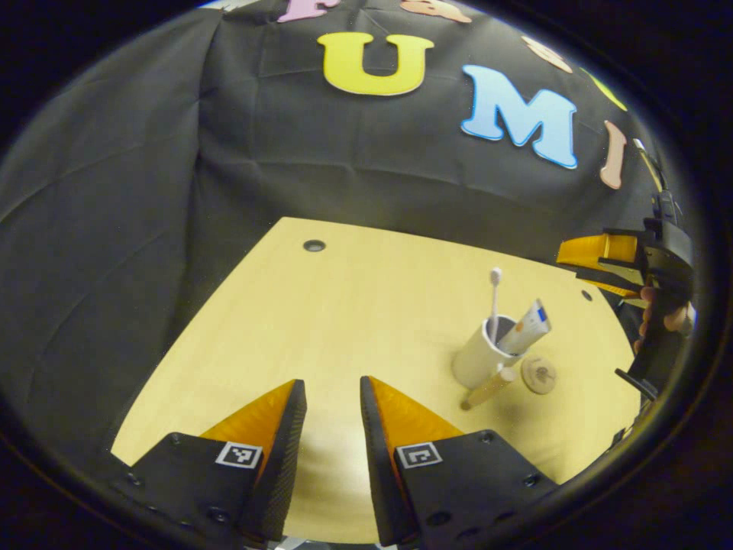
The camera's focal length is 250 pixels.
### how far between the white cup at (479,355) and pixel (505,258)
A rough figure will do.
55 cm.

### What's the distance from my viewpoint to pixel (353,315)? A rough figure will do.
43 cm.

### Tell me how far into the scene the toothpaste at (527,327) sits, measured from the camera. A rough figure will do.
25 cm.

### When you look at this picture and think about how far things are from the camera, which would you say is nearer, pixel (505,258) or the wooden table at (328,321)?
The wooden table at (328,321).

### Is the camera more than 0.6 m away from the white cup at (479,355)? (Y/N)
N.

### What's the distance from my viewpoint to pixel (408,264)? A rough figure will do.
59 cm.

